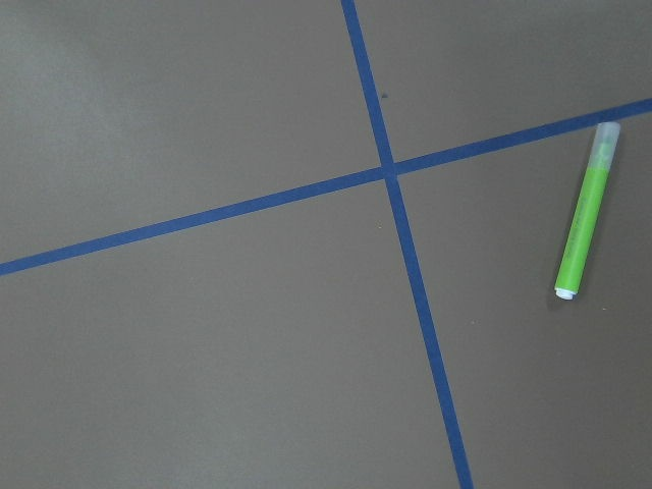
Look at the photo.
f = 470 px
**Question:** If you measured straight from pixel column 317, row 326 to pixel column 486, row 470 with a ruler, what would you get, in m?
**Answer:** 0.171 m.

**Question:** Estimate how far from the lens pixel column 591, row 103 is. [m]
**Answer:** 0.362 m.

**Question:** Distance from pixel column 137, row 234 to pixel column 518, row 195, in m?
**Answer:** 0.312 m.

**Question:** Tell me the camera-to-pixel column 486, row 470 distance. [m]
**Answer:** 0.365 m.

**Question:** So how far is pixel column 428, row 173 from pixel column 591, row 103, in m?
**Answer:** 0.134 m.

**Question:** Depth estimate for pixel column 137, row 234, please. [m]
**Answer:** 0.399 m.

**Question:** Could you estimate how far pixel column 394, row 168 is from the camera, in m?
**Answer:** 0.377 m.

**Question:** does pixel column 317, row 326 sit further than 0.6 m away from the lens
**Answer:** No.

